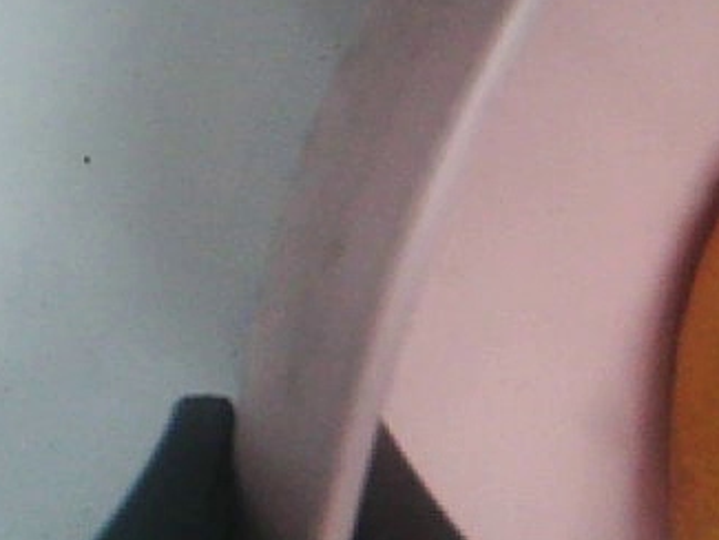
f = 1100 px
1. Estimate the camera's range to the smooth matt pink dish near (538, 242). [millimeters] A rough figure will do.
140 millimeters.
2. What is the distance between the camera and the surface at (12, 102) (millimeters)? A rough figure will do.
171 millimeters.
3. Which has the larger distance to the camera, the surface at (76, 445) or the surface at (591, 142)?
The surface at (76, 445).
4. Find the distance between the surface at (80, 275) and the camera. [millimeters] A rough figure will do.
189 millimeters.
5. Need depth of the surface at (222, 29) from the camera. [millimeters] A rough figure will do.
194 millimeters.
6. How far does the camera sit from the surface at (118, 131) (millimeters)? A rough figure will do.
185 millimeters.
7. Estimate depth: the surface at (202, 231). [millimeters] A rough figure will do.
204 millimeters.
